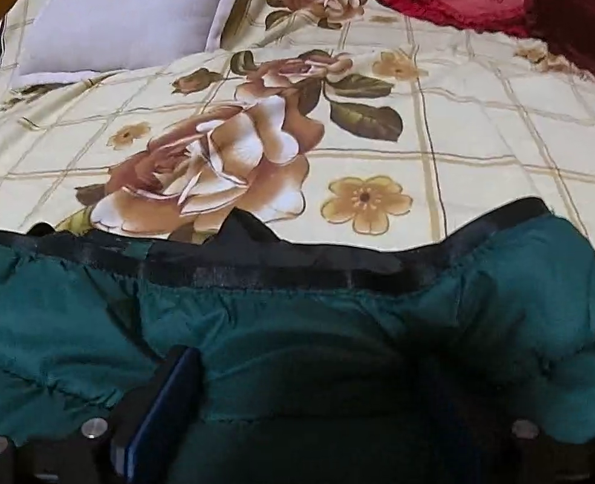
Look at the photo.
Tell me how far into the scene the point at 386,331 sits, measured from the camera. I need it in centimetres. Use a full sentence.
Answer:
The point at 386,331 lies at roughly 12.4 centimetres from the camera.
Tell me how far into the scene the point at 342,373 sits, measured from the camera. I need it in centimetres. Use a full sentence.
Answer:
The point at 342,373 lies at roughly 11.4 centimetres from the camera.
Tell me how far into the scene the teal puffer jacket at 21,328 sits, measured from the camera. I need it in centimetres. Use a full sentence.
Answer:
The teal puffer jacket at 21,328 lies at roughly 12.8 centimetres from the camera.
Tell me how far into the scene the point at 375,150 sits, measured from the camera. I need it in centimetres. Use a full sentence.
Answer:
The point at 375,150 lies at roughly 25.3 centimetres from the camera.
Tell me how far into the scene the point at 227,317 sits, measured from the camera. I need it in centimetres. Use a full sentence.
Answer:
The point at 227,317 lies at roughly 12.8 centimetres from the camera.
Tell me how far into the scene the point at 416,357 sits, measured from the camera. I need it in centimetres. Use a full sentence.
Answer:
The point at 416,357 lies at roughly 11.8 centimetres from the camera.
